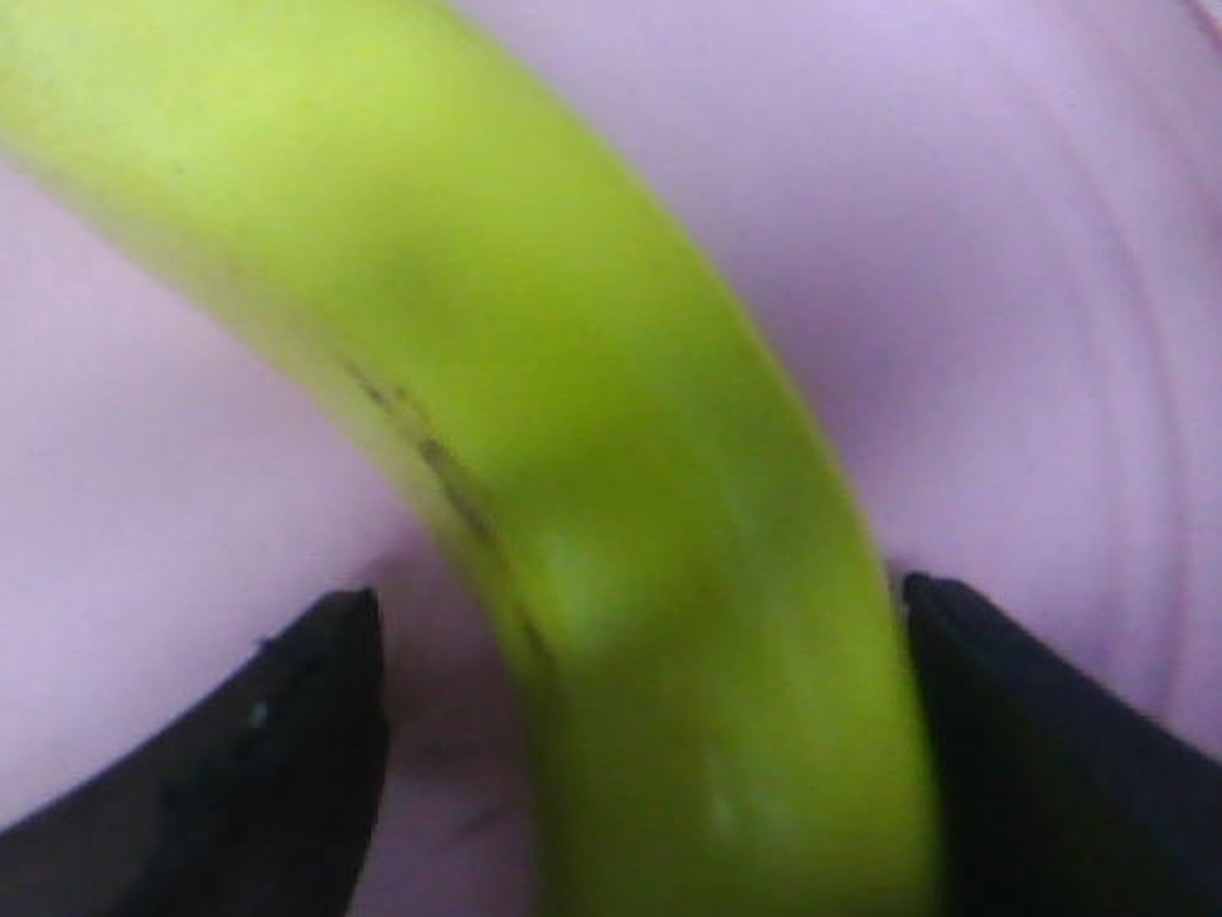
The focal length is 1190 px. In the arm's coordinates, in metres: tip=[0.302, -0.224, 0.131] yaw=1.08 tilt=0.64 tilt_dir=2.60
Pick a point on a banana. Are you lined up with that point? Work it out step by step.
Banana: pixel (466, 340)
Going straight down, the gripper lands at: (632, 728)
Error right in the image ≈ -0.016 m
Error up in the image ≈ 0.031 m
Image right, in the arm's axes = (cos(yaw), sin(yaw)) = (cos(1.08), sin(1.08)) = (0.471, 0.882)
Image up, in the arm's axes = (-sin(yaw), cos(yaw)) = (-0.882, 0.471)
Move = error right × image right + error up × image up = -0.016 × (0.471, 0.882) + 0.031 × (-0.882, 0.471) = (-0.035, 0.000) m
New position = tip + move = (0.302, -0.224) + (-0.035, 0.000) = (0.267, -0.224) m
Length of the move = √((-0.035)² + 0.000²) = 0.035 m
Lined up (within 0.02 m)? 0.035 ≥ 0.02, so no
